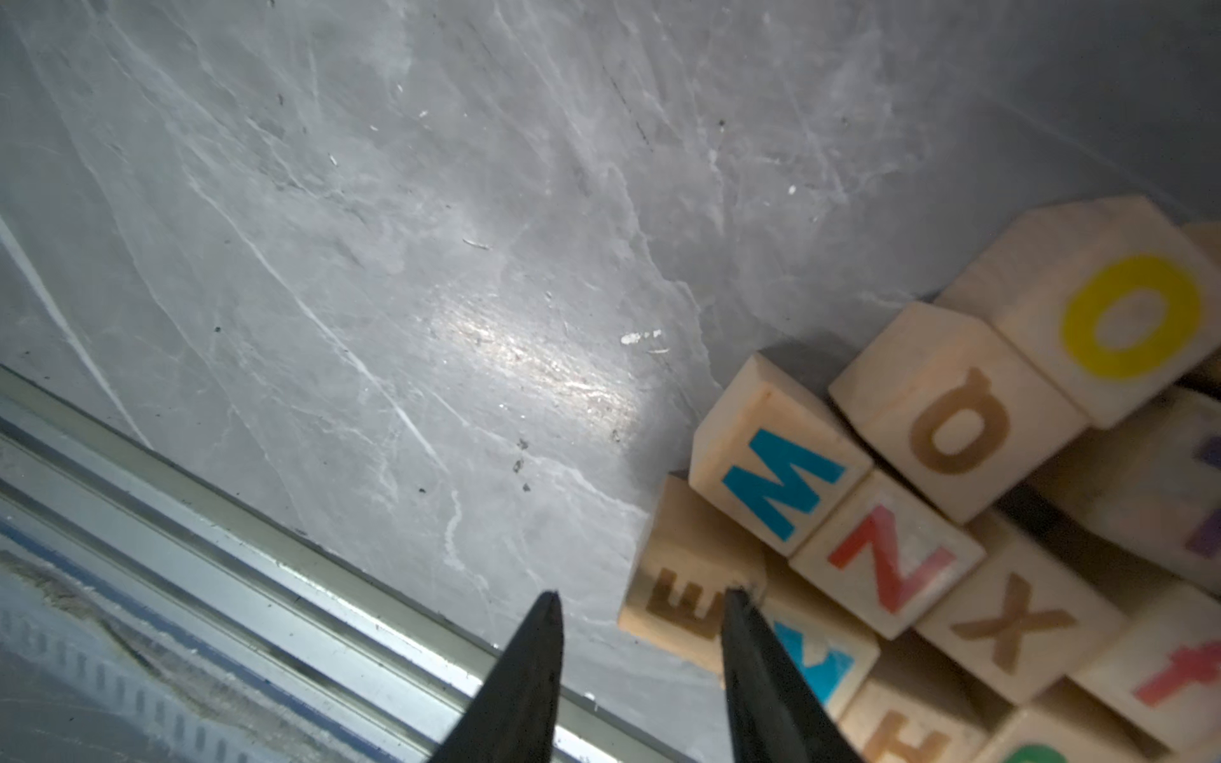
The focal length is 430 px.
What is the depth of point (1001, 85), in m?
0.093
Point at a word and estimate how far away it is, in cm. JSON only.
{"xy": [757, 491], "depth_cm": 9.6}
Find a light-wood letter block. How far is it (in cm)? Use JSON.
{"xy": [938, 393], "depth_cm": 8.3}
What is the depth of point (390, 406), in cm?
14.2
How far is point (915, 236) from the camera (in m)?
0.103
